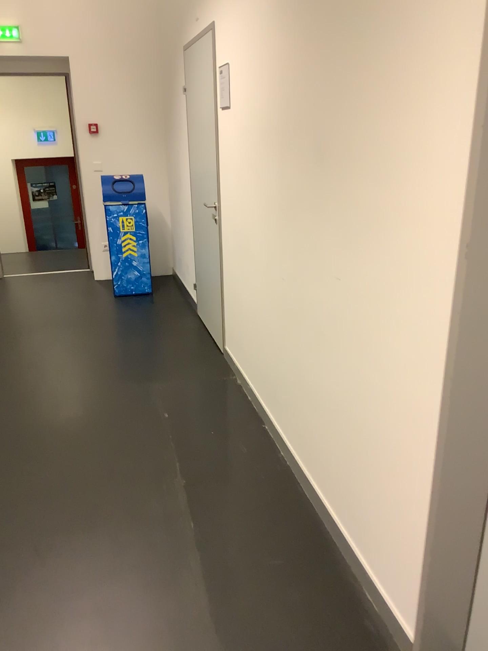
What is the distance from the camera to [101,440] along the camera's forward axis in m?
2.70

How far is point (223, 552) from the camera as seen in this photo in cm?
198

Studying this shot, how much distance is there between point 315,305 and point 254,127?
0.99 metres

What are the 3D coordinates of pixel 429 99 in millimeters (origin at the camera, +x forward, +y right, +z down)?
(1202, 417, -489)

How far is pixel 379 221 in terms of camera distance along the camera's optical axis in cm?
149

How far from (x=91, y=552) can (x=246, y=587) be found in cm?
60

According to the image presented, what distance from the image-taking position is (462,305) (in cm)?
117

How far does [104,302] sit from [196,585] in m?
3.42

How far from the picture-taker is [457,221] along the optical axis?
1146 mm

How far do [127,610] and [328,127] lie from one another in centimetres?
168

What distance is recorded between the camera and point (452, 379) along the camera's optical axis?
1230 mm

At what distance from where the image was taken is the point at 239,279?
306 centimetres

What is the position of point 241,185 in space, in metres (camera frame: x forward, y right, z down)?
(2.80, -0.01, -0.69)

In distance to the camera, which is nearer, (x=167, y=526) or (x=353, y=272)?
(x=353, y=272)

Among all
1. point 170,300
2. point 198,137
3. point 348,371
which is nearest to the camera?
point 348,371

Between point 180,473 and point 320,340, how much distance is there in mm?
954

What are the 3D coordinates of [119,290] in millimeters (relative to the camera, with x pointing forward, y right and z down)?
(4918, -1128, -260)

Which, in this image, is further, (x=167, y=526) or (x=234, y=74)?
(x=234, y=74)

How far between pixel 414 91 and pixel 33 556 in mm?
1950

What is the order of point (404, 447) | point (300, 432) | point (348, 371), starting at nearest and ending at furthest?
1. point (404, 447)
2. point (348, 371)
3. point (300, 432)

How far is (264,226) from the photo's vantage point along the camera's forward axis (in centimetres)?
252

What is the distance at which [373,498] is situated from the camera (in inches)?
66.9

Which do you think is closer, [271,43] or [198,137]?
[271,43]
